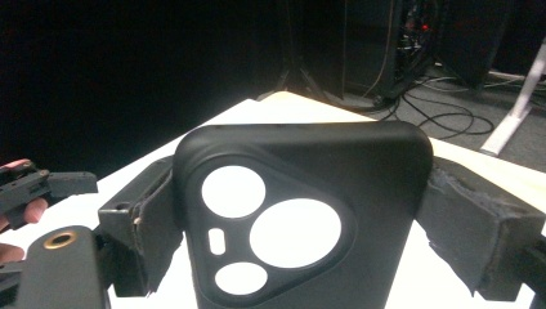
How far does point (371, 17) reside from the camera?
4.402 ft

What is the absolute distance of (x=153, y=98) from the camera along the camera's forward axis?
3.430ft

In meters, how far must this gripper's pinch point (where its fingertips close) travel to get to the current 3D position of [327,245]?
0.04

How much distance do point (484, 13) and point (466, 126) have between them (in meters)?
0.54

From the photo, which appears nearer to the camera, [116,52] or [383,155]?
[383,155]

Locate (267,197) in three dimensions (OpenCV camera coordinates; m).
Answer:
(-0.001, 0.012, 0.078)

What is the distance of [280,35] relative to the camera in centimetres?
146.5

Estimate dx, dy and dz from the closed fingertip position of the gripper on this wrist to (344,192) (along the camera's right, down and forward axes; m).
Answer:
(0.012, 0.004, -0.032)

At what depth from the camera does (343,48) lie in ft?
4.49

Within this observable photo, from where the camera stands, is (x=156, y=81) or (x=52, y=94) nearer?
(x=52, y=94)

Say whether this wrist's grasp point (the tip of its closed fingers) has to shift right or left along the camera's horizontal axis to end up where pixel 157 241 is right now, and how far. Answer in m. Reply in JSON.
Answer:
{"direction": "left", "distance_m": 0.038}

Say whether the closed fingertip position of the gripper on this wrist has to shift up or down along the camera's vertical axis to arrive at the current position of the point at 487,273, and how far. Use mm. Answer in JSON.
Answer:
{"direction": "down", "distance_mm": 22}

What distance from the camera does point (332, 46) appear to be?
140.2cm

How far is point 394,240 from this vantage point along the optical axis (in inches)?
3.48

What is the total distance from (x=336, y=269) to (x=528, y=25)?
6.599ft

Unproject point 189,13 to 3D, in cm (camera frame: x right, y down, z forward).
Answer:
(-31.7, -54.0, 107.1)

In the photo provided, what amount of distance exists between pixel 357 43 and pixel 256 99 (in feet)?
2.00

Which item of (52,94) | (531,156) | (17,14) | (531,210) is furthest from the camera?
(531,156)

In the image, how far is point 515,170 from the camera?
0.38m

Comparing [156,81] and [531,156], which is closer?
[156,81]

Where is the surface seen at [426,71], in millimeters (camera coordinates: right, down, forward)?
(1068, -571, 1924)

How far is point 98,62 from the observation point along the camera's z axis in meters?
0.86

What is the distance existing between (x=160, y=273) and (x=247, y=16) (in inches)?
55.35

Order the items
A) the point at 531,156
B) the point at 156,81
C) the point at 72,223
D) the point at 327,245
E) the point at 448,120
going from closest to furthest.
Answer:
the point at 327,245 < the point at 72,223 < the point at 156,81 < the point at 531,156 < the point at 448,120

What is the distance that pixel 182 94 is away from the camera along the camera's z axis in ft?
3.76

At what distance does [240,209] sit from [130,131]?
3.475ft

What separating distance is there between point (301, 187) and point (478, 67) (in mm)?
1728
